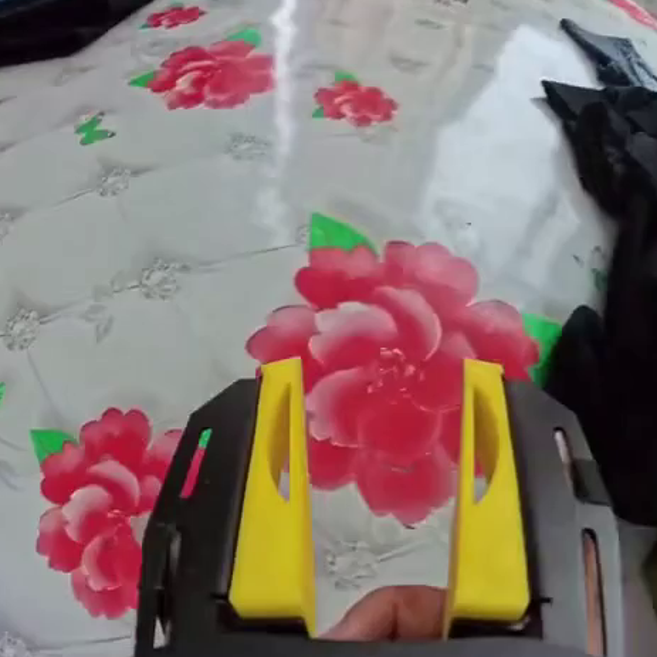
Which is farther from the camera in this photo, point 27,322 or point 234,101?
point 234,101

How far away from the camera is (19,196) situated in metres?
0.34

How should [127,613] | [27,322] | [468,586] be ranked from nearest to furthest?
[468,586], [127,613], [27,322]

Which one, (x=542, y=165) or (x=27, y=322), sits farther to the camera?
(x=542, y=165)

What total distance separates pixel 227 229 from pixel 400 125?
0.22 metres

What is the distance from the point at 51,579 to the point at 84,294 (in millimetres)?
222

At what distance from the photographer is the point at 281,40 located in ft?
1.51

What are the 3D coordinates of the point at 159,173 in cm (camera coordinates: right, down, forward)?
(-16.1, -14.9, 35.1)

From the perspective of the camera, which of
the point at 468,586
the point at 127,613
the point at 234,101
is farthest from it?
the point at 234,101

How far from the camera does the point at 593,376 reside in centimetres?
26.1

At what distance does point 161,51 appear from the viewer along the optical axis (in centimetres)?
44.3

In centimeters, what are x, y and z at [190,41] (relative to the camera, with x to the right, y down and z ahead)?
(-19.1, -39.2, 45.3)

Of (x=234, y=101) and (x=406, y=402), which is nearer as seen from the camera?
(x=406, y=402)

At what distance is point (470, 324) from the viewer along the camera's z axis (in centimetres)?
31.1

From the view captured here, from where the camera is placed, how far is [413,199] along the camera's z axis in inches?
14.15

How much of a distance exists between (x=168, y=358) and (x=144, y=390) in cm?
3.0

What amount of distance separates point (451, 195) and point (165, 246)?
26.7 cm

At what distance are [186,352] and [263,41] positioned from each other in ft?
1.42

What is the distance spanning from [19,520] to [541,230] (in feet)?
1.72

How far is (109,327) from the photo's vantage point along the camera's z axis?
0.29 m

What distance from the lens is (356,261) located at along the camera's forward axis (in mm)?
326

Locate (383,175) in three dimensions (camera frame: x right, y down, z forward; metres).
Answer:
(0.051, -0.148, 0.368)

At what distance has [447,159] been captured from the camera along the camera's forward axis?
1.268 ft
